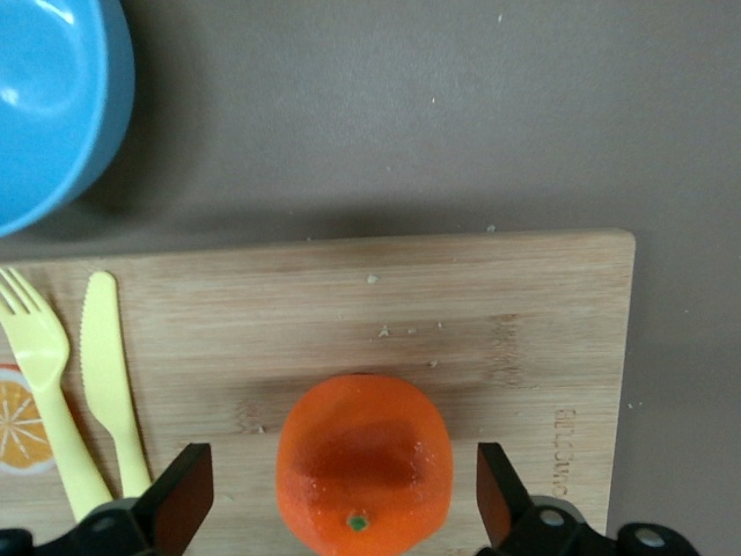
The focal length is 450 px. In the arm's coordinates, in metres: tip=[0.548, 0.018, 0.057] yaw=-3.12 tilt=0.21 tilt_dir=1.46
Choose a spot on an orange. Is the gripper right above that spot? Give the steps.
Orange: at (364, 469)
Spot straight below the gripper: (346, 452)
Gap right in the image ≈ 0.007 m
Gap up in the image ≈ -0.004 m
Image right, in the arm's axes = (cos(yaw), sin(yaw)) = (cos(-3.12), sin(-3.12)) = (-1.000, -0.022)
Image up, in the arm's axes = (-sin(yaw), cos(yaw)) = (0.022, -1.000)
Move = gap right × image right + gap up × image up = 0.007 × (-1.000, -0.022) + (-0.004) × (0.022, -1.000) = (-0.007, 0.004) m
New position = tip + move = (0.548, 0.018) + (-0.007, 0.004) = (0.541, 0.022) m
Length of the move = √((-0.007)² + 0.004²) = 0.008 m
Lined up (within 0.02 m)? 0.008 < 0.02, so yes
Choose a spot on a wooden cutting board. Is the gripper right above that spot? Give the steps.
Wooden cutting board: at (505, 324)
Spot straight below the gripper: (346, 452)
Gap right in the image ≈ 0.070 m
Gap up in the image ≈ 0.029 m
Image right, in the arm's axes = (cos(yaw), sin(yaw)) = (cos(-3.12), sin(-3.12)) = (-1.000, -0.022)
Image up, in the arm's axes = (-sin(yaw), cos(yaw)) = (0.022, -1.000)
Move = gap right × image right + gap up × image up = 0.070 × (-1.000, -0.022) + 0.029 × (0.022, -1.000) = (-0.069, -0.031) m
New position = tip + move = (0.548, 0.018) + (-0.069, -0.031) = (0.479, -0.013) m
Length of the move = √((-0.069)² + (-0.031)²) = 0.076 m
Lined up (within 0.02 m)? 0.076 ≥ 0.02, so no
